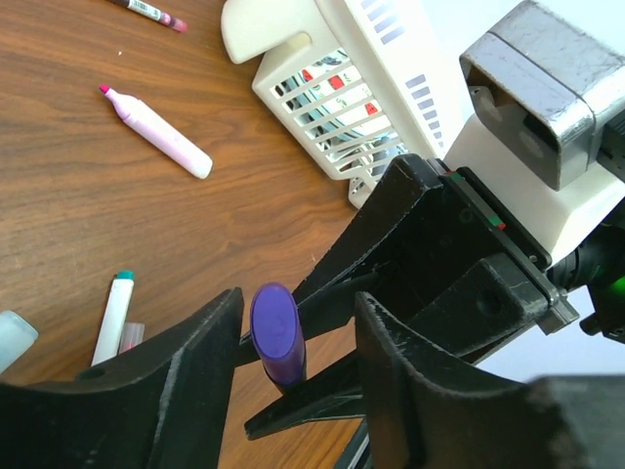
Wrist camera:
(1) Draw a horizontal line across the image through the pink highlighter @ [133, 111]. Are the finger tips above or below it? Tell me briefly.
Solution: The finger tips appear below the pink highlighter @ [133, 111] in the image.
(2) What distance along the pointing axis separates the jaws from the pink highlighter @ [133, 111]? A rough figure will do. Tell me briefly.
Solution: About 7 in, forward only.
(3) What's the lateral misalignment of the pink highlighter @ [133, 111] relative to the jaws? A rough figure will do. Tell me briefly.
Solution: 5 in to the left, roughly.
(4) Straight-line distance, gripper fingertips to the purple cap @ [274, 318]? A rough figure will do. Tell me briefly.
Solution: About 1 in straight-line.
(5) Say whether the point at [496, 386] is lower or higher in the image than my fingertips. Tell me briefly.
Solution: In the image, the point at [496, 386] appears lower than the fingertips.
